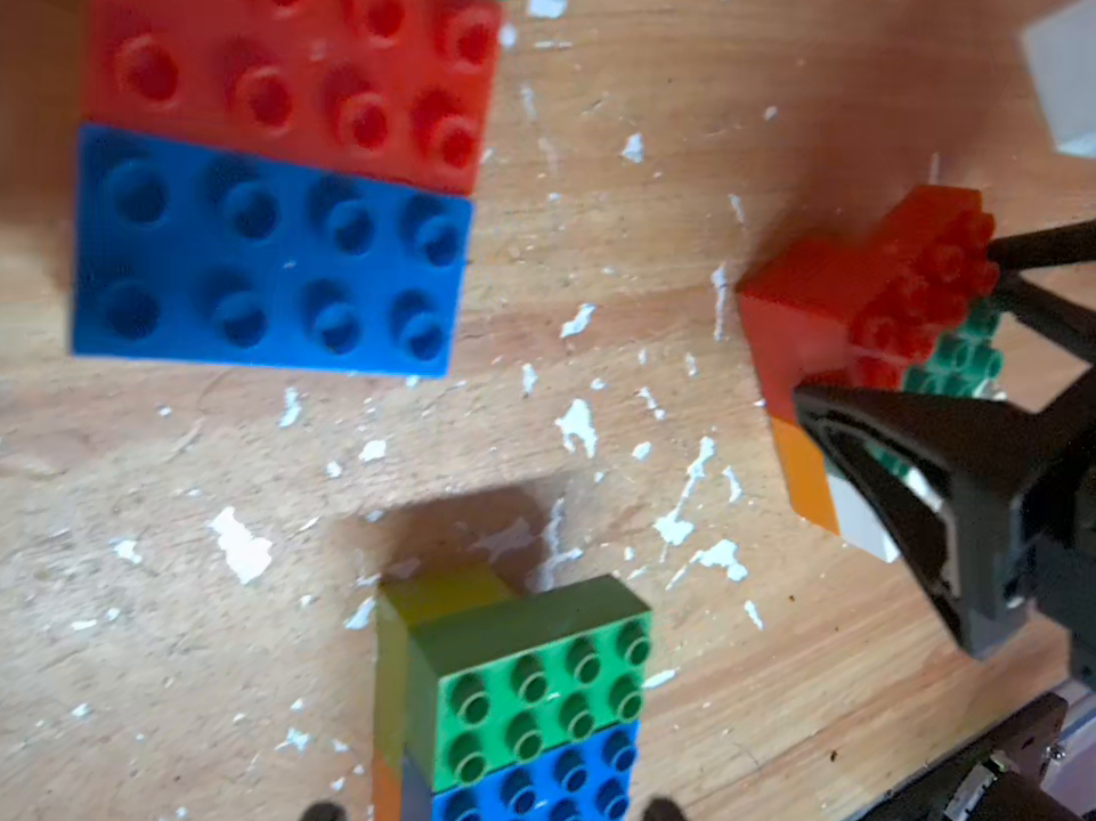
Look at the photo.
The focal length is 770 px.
To get the blue brick at (240, 261) sharp after focusing on the dark green lego brick at (528, 669), would the focus have to move closer in?
=> yes
Scanning the picture left to right like English text, which would you reach first, the blue brick at (240, 261) or the dark green lego brick at (528, 669)?
=> the blue brick
A person stands in front of the camera, facing it. Which of their hands, left or right, is farther from the blue brick at (240, 261)?
=> left
